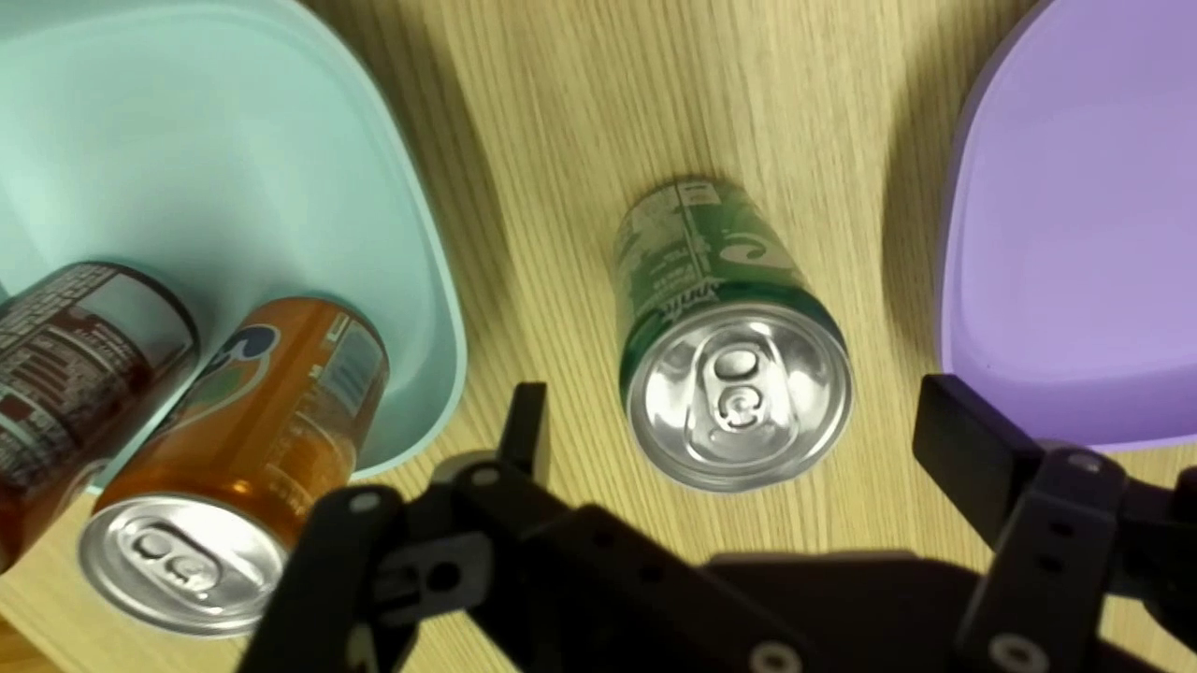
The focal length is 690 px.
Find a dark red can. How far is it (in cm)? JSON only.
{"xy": [80, 383], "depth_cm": 20.2}
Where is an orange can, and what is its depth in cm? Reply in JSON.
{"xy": [248, 450], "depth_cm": 18.2}
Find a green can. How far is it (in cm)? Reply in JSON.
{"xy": [735, 334], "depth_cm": 15.5}
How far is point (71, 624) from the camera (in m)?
0.338
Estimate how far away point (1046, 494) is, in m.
0.107
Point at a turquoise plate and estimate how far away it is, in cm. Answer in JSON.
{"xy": [187, 159], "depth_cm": 23.0}
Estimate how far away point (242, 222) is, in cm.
24.1
